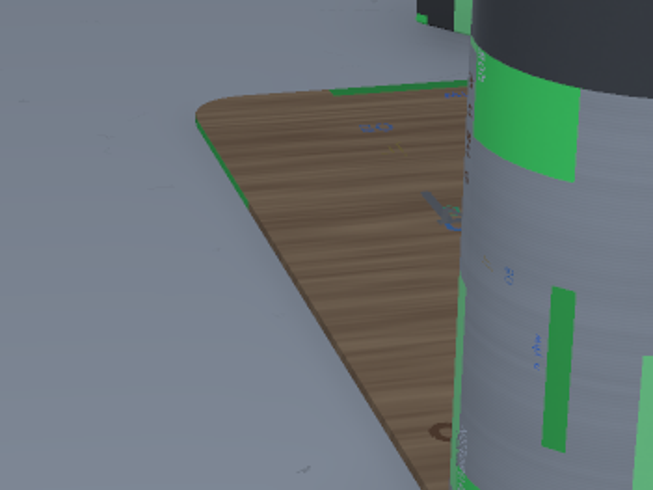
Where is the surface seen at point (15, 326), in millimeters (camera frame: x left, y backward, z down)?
(73, -492, 19)

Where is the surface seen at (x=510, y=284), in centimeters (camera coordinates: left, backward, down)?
(-3.0, -34.7, 0.6)

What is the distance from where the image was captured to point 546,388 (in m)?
0.348

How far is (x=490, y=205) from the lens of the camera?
0.348 m

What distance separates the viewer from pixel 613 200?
330mm

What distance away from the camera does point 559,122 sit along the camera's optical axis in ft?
1.082

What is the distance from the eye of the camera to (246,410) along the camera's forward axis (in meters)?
0.456

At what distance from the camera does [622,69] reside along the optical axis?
0.322 meters

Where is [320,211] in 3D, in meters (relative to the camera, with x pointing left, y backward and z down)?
(0.001, -0.554, -0.009)

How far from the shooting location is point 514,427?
355mm

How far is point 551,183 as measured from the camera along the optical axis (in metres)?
0.334

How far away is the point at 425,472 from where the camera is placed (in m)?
0.428

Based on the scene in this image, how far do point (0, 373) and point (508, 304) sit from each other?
0.526 ft
